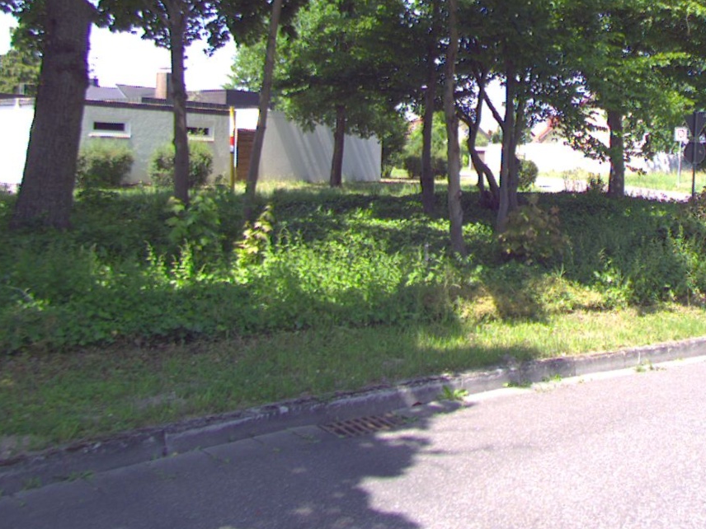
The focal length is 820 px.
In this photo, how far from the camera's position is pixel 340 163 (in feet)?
100.0

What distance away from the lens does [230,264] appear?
8.88 metres

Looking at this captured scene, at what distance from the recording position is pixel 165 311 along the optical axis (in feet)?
22.0

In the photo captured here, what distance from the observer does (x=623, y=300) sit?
25.4 ft

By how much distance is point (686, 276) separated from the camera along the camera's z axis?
324 inches

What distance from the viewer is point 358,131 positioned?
89.2ft

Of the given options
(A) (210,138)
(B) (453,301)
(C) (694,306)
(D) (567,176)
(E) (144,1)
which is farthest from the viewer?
(A) (210,138)

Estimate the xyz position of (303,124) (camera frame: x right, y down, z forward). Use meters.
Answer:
(-1.61, -4.47, 27.21)

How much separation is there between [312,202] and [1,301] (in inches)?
373

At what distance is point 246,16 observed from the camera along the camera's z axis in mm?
16316

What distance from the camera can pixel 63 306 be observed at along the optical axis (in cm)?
651

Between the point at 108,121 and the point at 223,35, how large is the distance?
10195 mm

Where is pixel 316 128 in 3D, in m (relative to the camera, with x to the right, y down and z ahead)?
(-1.27, -4.73, 29.53)

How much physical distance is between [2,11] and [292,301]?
9827 millimetres

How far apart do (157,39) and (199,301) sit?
10.2 meters

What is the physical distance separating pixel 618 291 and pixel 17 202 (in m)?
6.79

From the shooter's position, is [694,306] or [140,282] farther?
[694,306]

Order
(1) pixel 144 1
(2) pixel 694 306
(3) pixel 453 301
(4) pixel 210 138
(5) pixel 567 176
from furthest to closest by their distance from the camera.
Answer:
(4) pixel 210 138
(5) pixel 567 176
(1) pixel 144 1
(2) pixel 694 306
(3) pixel 453 301

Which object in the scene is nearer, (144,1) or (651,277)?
(651,277)

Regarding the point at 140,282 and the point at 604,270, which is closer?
the point at 140,282

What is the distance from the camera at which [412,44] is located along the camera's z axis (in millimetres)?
13870

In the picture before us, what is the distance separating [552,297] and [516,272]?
2.53ft

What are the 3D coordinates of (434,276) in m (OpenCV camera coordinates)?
(0.77, 0.10, 7.64)
